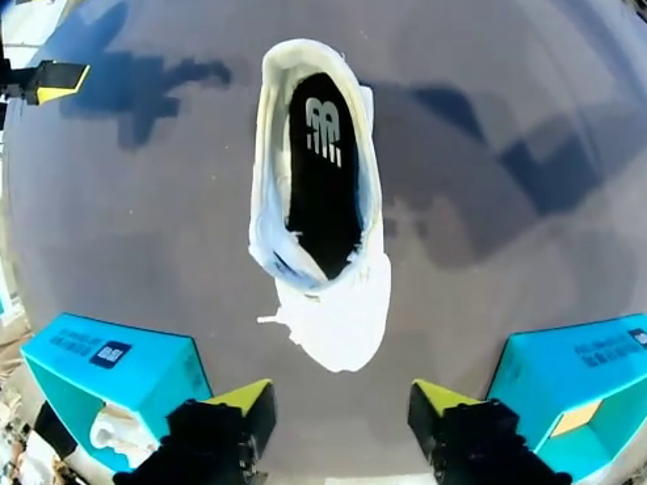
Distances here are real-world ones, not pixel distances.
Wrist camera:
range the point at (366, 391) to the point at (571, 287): 31 cm.
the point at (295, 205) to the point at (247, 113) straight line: 11 cm.
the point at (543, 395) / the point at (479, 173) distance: 24 cm.
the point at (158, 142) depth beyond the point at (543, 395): 9 cm.
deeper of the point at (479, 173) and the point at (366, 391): The point at (366, 391).
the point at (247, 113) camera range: 25 cm.
